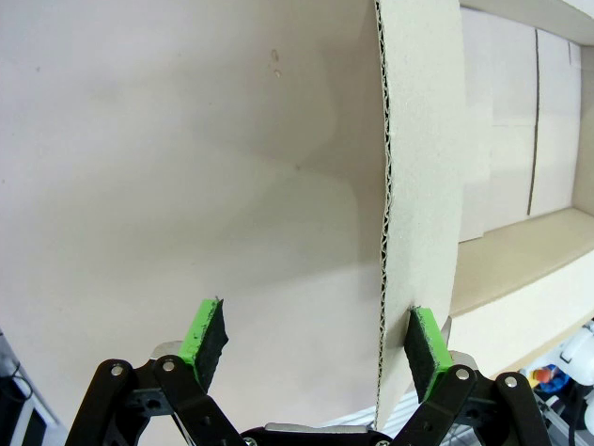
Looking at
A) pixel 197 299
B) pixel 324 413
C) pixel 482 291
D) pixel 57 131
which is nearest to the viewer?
pixel 57 131

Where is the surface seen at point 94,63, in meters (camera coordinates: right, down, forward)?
(-0.153, -0.121, 0.206)

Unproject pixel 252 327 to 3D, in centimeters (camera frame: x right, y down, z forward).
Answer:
(-4.3, 10.2, 31.9)

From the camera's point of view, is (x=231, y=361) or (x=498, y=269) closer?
(x=498, y=269)

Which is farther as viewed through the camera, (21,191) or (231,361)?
(231,361)

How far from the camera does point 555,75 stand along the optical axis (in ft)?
1.021

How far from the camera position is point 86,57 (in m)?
0.203

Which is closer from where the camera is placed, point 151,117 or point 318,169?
point 151,117

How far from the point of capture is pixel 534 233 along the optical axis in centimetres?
33.4

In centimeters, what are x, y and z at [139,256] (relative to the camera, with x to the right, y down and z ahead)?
(-13.3, 2.8, 26.7)

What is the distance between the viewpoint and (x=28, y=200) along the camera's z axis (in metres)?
0.223

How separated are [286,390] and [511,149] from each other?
0.377m

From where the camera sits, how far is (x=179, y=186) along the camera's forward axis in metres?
0.257

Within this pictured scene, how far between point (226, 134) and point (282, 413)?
1.076ft

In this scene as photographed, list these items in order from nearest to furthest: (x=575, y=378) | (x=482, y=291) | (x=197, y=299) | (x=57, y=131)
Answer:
(x=57, y=131)
(x=482, y=291)
(x=197, y=299)
(x=575, y=378)

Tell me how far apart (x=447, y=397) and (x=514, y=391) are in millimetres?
22

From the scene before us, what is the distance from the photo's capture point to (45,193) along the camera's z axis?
0.226m

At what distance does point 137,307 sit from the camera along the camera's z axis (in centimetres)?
28.1

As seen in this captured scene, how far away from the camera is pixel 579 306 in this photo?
30.3 centimetres

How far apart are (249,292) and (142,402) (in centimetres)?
21.8

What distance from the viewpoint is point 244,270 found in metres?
0.296

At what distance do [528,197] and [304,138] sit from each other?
11.77 inches

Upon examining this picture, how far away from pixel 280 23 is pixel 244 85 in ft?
0.187
